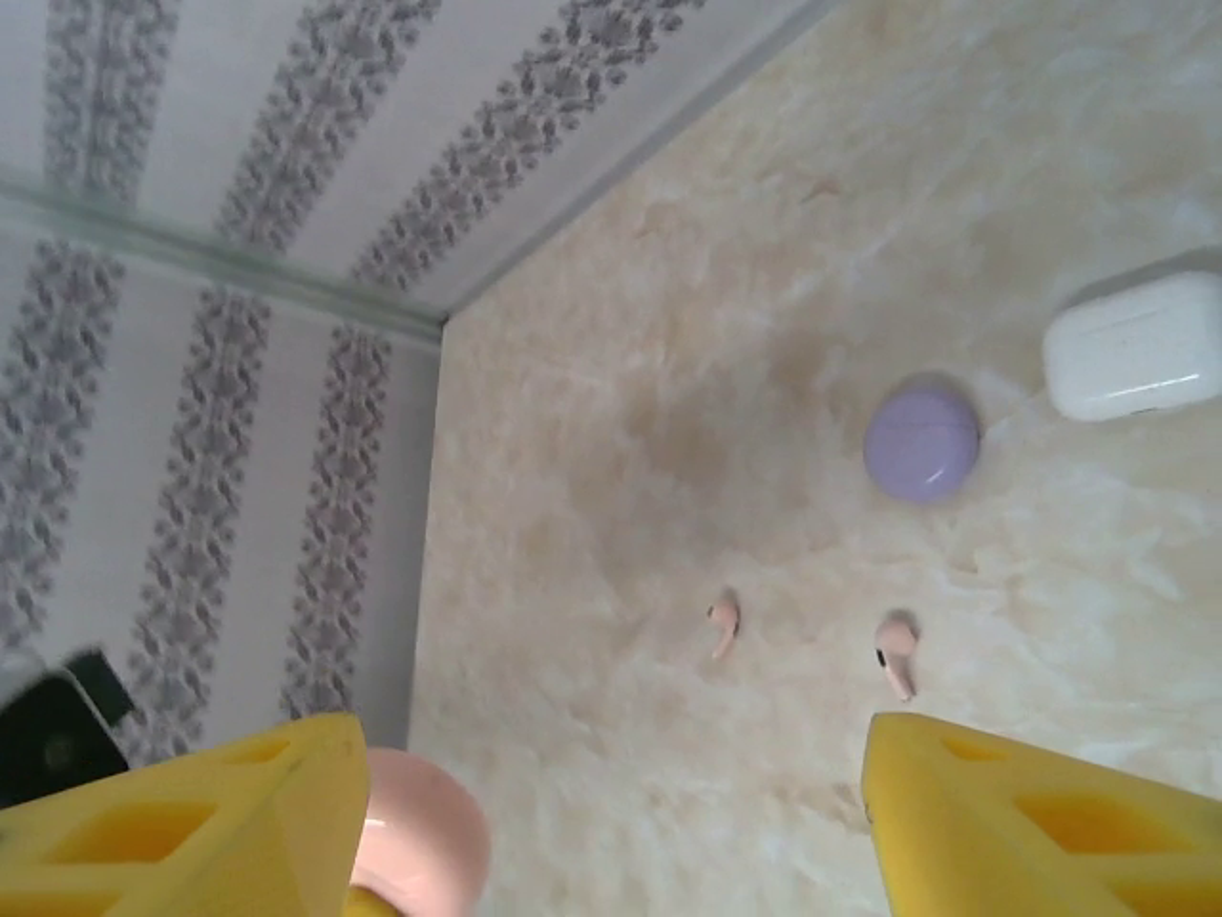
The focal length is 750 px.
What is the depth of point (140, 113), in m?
0.586
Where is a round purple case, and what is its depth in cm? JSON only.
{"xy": [921, 440], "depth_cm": 31.4}
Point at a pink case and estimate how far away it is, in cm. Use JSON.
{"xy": [411, 841], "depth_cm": 15.5}
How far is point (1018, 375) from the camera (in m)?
0.306
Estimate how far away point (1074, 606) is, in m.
0.273
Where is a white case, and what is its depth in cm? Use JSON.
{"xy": [1137, 344], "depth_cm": 25.4}
